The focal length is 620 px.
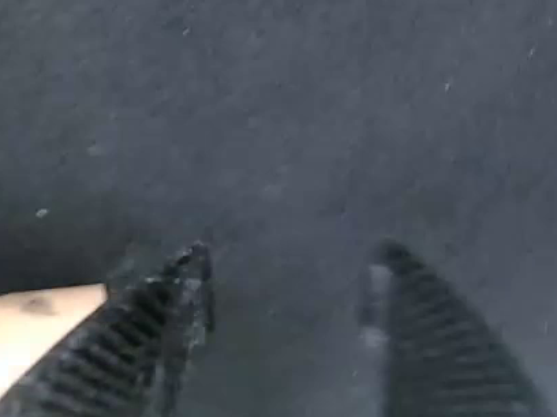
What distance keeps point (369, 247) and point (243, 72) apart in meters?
0.10

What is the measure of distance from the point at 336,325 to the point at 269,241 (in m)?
0.06

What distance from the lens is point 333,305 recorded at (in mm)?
281

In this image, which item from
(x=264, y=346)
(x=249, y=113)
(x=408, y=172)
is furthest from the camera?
(x=264, y=346)

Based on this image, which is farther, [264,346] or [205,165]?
[264,346]

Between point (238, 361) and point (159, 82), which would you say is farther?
point (238, 361)

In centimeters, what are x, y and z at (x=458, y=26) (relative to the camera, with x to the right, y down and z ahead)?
(6.5, -6.7, 22.6)

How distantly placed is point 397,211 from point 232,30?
0.344 ft

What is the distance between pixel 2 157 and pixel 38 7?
55 millimetres

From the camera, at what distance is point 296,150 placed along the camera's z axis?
0.24 meters

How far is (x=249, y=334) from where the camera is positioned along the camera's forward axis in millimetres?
280

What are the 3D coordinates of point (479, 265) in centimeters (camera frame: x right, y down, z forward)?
(9.1, 2.6, 28.6)

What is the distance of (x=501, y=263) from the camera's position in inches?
11.35

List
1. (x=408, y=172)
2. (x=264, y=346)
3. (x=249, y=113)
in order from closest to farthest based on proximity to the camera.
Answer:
(x=249, y=113) < (x=408, y=172) < (x=264, y=346)

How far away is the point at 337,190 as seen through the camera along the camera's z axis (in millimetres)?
251

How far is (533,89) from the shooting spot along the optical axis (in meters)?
0.24

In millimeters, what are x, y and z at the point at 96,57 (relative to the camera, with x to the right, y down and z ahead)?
(-61, -51, 205)

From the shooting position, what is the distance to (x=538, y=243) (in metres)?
0.29

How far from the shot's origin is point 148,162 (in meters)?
0.23

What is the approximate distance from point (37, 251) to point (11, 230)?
0.042 ft

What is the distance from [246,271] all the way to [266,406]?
8.1 centimetres

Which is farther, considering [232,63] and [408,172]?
[408,172]

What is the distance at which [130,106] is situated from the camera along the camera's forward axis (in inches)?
8.50
